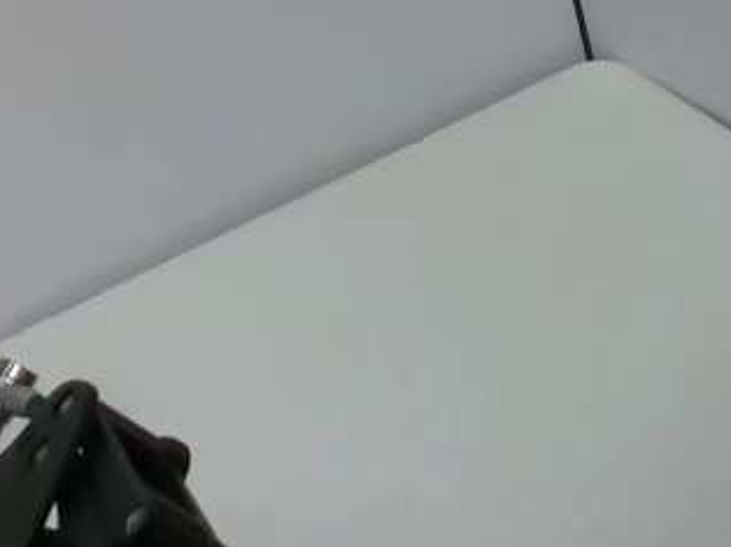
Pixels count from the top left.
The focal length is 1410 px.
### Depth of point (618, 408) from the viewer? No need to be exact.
23in.

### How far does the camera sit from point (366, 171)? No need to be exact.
32in.

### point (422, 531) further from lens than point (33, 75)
No.

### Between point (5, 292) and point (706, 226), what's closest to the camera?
Point (706, 226).

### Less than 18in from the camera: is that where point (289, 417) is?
No.

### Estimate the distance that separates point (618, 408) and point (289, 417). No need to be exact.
6in.

